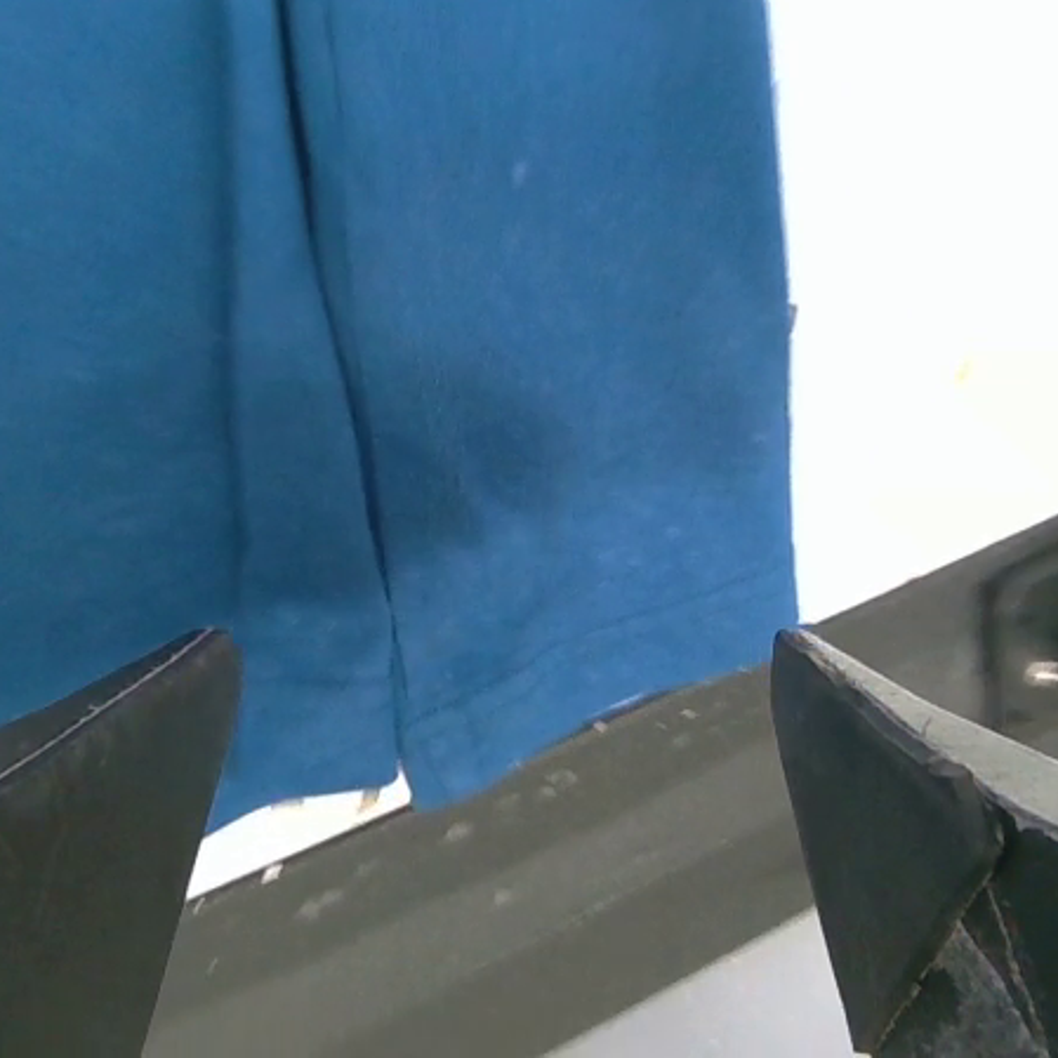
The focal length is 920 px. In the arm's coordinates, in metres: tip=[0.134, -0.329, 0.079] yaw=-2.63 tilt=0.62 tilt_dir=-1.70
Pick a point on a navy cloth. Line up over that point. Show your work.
Navy cloth: at (302, 291)
Where the gripper would land: (401, 525)
Offset right in the picture ≈ -0.017 m
Offset up in the picture ≈ 0.051 m
Picture right, in the arm's axes = (cos(yaw), sin(yaw)) = (cos(-2.63), sin(-2.63)) = (-0.872, -0.490)
Picture up, in the arm's axes = (-sin(yaw), cos(yaw)) = (0.490, -0.872)
Move = offset right × picture right + offset up × picture up = -0.017 × (-0.872, -0.490) + 0.051 × (0.490, -0.872) = (0.040, -0.036) m
Target = tip + move = (0.134, -0.329) + (0.040, -0.036) = (0.174, -0.365) m
Distance to move = √(0.040² + (-0.036)²) = 0.054 m
Lined up before the move (within 0.02 m)? 0.054 ≥ 0.02, so no
